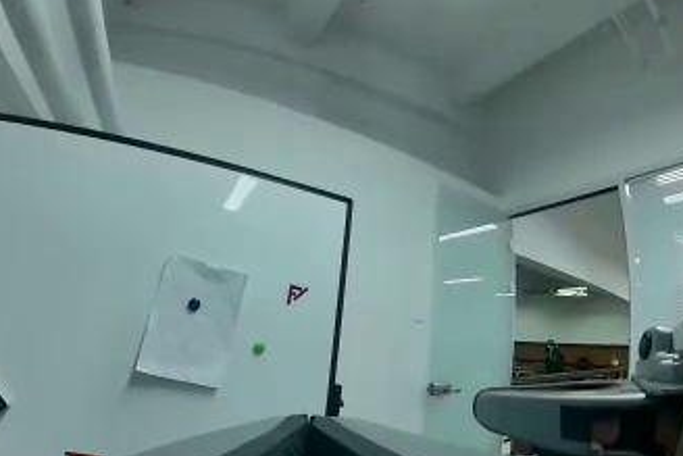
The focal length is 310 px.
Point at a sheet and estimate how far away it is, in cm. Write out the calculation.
Pixel: (192, 319)
Edge pixels: (176, 382), (208, 266)
Size in pixels = √((208 - 176)² + (382 - 266)²) = 120 px
Real size ≈ 30.2 cm
Distance from the camera = focal length × real size / size in pixels = 310 × 30.2 / 120 = 78.0 cm
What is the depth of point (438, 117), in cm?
238.5
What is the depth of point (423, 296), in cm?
192.0
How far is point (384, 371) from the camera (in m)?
1.720
